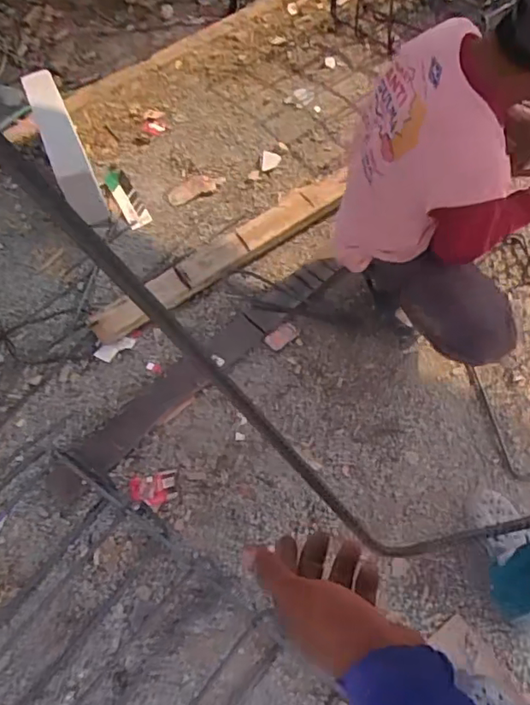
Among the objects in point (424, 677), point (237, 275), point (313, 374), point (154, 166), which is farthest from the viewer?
point (154, 166)

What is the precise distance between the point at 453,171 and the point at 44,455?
1130 mm

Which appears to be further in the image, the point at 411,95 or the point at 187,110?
the point at 187,110

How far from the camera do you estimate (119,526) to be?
4.287 ft

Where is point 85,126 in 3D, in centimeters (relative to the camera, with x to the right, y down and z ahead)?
(-63.0, -79.5, 199.2)

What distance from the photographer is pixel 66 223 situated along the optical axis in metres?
0.251

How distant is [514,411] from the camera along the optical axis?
1.375 meters

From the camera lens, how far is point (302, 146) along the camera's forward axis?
1.903m

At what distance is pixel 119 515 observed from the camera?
51.82 inches

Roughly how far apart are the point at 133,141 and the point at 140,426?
1057 mm

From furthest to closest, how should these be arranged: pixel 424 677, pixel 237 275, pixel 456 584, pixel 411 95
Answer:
pixel 237 275
pixel 456 584
pixel 411 95
pixel 424 677

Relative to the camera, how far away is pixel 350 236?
1323 millimetres

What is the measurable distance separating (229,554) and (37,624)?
0.435 meters

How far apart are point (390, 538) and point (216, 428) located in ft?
1.597

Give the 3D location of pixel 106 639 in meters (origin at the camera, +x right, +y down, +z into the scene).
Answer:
(-0.335, 0.607, 1.197)

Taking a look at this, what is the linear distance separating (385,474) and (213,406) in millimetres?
456

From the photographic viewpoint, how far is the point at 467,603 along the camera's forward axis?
3.766ft

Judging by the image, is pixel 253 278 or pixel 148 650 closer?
pixel 148 650

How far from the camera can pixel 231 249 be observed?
64.75 inches

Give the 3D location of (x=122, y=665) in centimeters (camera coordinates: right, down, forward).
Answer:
(-29.3, 64.6, 116.8)

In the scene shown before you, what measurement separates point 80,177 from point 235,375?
72.8 cm

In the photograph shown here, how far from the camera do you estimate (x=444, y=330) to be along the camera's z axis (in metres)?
1.244
